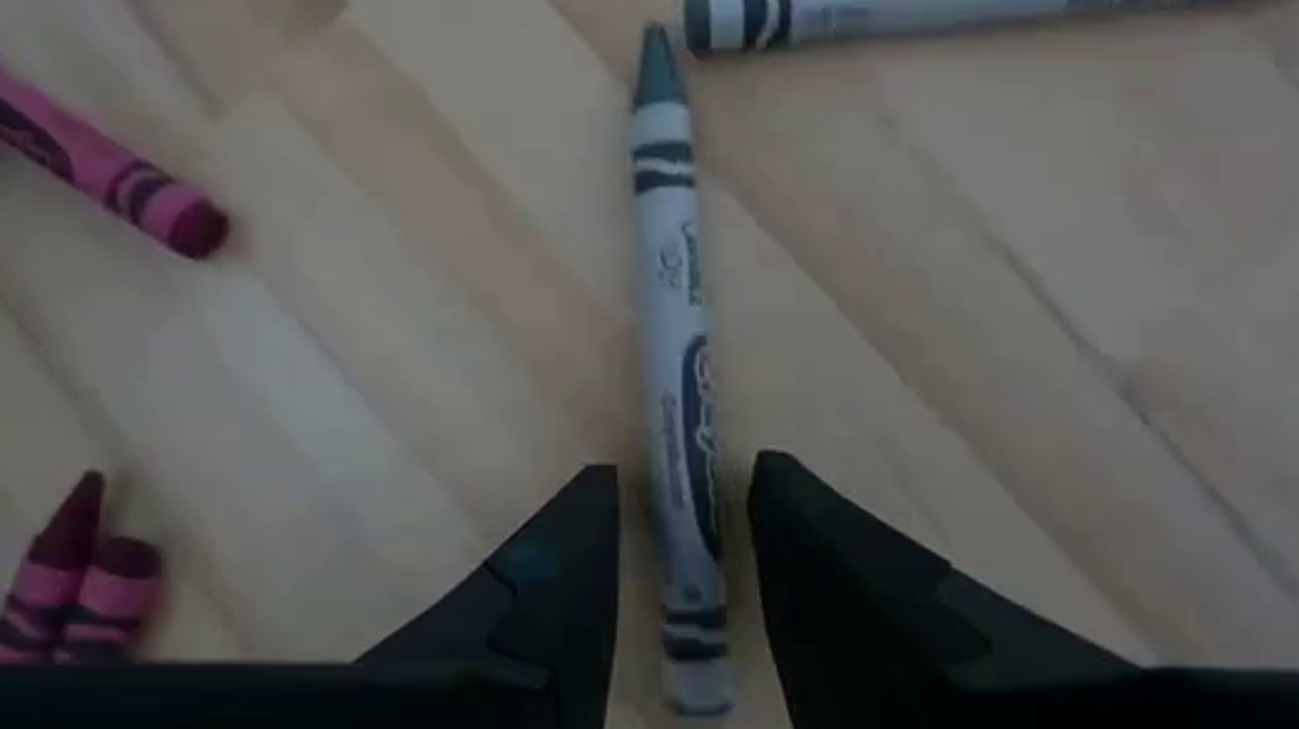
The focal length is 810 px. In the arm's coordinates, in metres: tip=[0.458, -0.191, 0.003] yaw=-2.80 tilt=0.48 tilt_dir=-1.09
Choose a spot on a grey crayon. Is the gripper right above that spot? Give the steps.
Grey crayon: at (673, 334)
Where the gripper would land: (684, 496)
Offset right in the image ≈ -0.001 m
Offset up in the image ≈ 0.021 m
Image right, in the arm's axes = (cos(yaw), sin(yaw)) = (cos(-2.80), sin(-2.80)) = (-0.942, -0.335)
Image up, in the arm's axes = (-sin(yaw), cos(yaw)) = (0.335, -0.942)
Move = offset right * image right + offset up * image up = -0.001 * (-0.942, -0.335) + 0.021 * (0.335, -0.942) = (0.008, -0.019) m
Goal = tip + move = (0.458, -0.191) + (0.008, -0.019) = (0.466, -0.210) m
Distance to move = sqrt(0.008^2 + (-0.019)^2) = 0.021 m
Lined up (within 0.02 m)? 0.021 >= 0.02, so no
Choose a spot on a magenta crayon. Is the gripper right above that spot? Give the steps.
Magenta crayon: at (13, 120)
Where the gripper would land: (684, 496)
Offset right in the image ≈ -0.093 m
Offset up in the image ≈ 0.051 m
Image right, in the arm's axes = (cos(yaw), sin(yaw)) = (cos(-2.80), sin(-2.80)) = (-0.942, -0.335)
Image up, in the arm's axes = (-sin(yaw), cos(yaw)) = (0.335, -0.942)
Move = offset right * image right + offset up * image up = -0.093 * (-0.942, -0.335) + 0.051 * (0.335, -0.942) = (0.105, -0.017) m
Goal = tip + move = (0.458, -0.191) + (0.105, -0.017) = (0.563, -0.208) m
Distance to move = sqrt(0.105^2 + (-0.017)^2) = 0.106 m
Lined up (within 0.02 m)? 0.106 >= 0.02, so no
